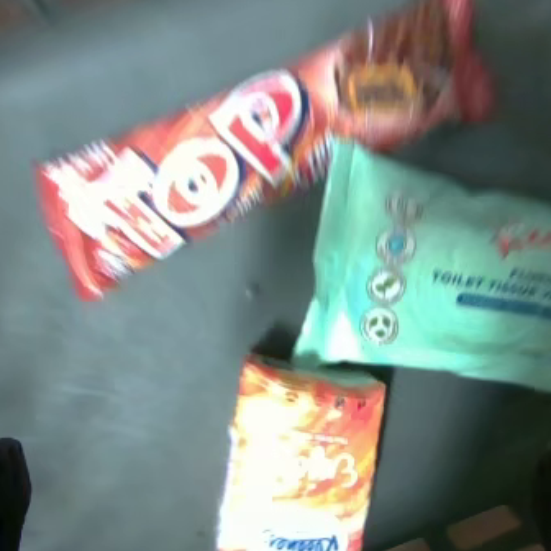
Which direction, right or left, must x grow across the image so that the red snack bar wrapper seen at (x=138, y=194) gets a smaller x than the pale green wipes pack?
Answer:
right
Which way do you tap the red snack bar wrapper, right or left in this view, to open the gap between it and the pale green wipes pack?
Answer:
left
